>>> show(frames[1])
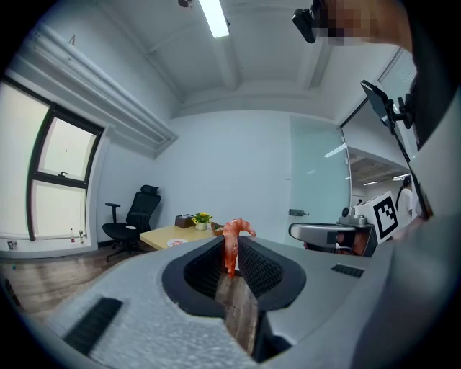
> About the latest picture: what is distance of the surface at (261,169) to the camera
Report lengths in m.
1.39 m.
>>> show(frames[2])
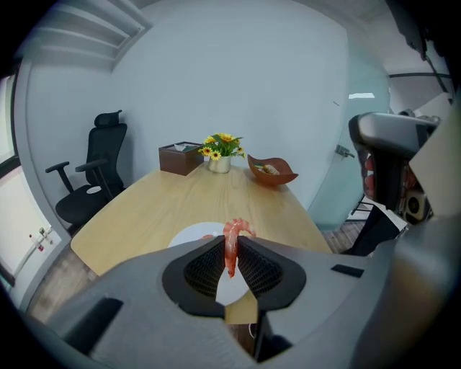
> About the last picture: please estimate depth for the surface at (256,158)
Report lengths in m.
0.89 m.
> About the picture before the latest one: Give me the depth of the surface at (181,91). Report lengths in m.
1.98 m.
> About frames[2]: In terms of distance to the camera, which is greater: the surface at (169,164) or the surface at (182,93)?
The surface at (182,93).
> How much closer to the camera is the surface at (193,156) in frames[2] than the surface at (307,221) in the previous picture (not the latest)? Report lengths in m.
0.68 m.
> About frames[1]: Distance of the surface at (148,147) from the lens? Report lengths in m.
1.73 m.
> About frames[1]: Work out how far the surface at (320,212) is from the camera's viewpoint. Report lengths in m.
1.10 m.
